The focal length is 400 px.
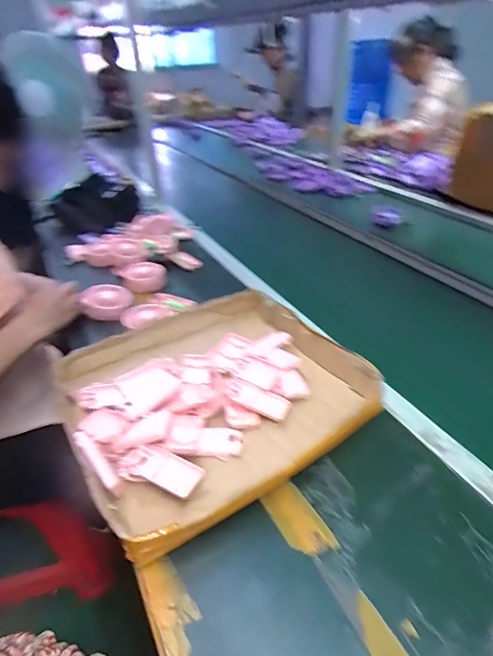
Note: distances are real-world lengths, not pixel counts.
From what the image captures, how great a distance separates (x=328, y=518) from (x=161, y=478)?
0.208 meters

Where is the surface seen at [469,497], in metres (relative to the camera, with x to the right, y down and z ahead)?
(0.271, 0.206, 0.488)

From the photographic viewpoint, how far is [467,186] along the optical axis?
142.2 cm

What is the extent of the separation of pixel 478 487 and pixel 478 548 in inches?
3.21

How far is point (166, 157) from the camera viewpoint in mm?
1753

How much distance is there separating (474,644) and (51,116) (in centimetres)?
176.1

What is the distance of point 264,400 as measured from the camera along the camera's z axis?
621 mm

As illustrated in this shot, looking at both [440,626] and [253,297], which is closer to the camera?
[440,626]

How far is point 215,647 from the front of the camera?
382 millimetres

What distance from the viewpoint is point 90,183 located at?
1.403 metres

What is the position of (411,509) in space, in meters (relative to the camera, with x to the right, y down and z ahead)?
(0.197, 0.218, 0.480)

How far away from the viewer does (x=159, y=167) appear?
70.82 inches

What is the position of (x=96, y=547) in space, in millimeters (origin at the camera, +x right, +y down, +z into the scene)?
(-419, 614, 1120)

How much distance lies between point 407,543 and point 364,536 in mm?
47

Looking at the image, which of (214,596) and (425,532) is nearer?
(214,596)

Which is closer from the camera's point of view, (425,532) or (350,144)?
(425,532)

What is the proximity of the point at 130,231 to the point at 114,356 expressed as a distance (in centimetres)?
59.0

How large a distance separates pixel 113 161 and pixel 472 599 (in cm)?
263.7

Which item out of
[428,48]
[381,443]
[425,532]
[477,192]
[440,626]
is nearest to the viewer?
[440,626]

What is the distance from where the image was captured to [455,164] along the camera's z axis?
4.749 ft

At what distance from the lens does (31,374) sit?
795 millimetres

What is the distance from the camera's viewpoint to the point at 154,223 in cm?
121.6

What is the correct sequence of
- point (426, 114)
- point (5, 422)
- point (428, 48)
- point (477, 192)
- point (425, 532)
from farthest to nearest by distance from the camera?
point (428, 48) → point (426, 114) → point (477, 192) → point (5, 422) → point (425, 532)
